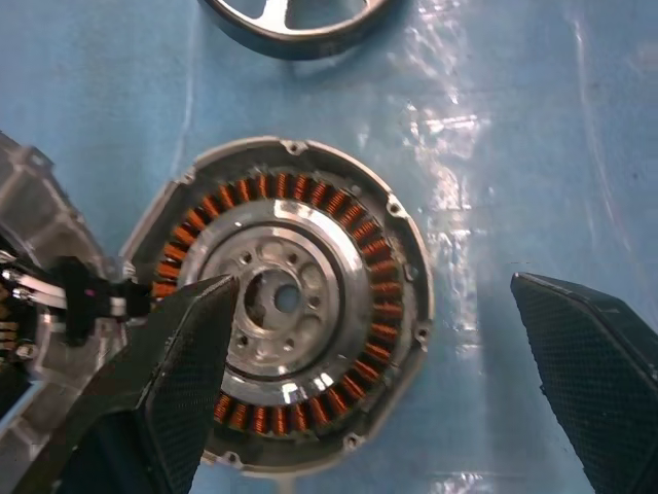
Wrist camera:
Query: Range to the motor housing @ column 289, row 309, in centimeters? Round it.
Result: 12 centimeters
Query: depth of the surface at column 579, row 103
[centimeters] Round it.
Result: 13 centimeters
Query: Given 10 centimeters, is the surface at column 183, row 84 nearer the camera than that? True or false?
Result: false
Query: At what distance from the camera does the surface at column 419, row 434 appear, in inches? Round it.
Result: 5 inches
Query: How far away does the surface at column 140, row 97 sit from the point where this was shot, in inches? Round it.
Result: 6 inches
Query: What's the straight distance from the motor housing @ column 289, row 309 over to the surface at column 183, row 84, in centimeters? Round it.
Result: 10 centimeters
